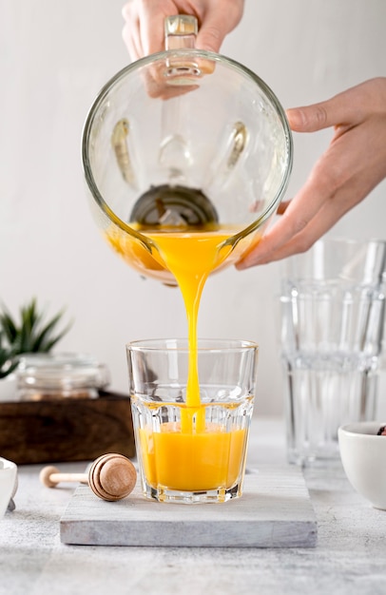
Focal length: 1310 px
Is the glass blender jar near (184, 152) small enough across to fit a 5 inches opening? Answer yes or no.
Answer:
no
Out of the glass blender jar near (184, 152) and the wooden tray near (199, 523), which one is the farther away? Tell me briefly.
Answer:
Farther: the glass blender jar
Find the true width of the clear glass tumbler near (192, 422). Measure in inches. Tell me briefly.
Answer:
Close to 3.0 inches.
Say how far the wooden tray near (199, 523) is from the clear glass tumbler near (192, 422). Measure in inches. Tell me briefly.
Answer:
It comes to 3.3 inches.
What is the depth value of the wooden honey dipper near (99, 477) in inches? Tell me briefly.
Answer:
Somewhere near 32.2 inches.
